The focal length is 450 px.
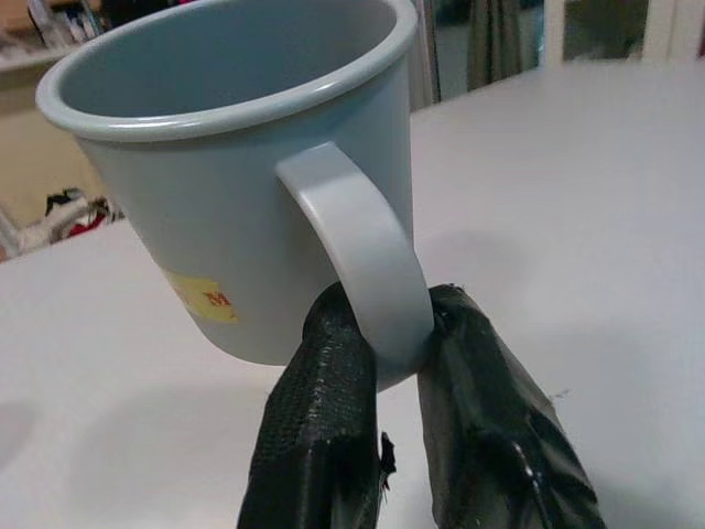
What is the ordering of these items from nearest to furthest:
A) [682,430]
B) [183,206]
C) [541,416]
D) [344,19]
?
[541,416] < [183,206] < [344,19] < [682,430]

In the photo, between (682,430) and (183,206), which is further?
(682,430)

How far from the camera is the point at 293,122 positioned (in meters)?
0.079

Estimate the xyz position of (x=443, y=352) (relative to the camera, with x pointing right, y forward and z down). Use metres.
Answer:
(0.013, 0.070, 0.013)

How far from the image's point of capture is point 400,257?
70 millimetres

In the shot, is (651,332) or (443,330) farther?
(651,332)

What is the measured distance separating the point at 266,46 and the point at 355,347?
114 mm

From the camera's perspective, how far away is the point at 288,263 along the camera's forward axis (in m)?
0.101

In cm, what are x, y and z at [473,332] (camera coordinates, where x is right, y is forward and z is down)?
(1.8, 7.0, 1.0)

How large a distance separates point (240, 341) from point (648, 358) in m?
0.222

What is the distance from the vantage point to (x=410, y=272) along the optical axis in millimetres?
70

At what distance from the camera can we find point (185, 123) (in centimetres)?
7.5

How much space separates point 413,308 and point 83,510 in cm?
24.3

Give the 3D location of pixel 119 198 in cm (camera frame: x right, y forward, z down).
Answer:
(-5.3, 10.0, -1.5)

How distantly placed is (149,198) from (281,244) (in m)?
0.029

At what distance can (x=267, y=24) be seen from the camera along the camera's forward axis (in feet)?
0.448

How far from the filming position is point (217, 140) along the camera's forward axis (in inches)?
3.08

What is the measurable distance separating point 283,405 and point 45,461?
0.275 meters

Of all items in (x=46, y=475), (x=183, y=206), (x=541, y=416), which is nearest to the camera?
(x=541, y=416)

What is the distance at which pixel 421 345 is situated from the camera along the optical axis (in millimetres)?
74

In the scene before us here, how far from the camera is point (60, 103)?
0.091 metres

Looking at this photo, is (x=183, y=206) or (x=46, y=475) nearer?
(x=183, y=206)

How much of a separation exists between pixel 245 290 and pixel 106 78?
7.1cm
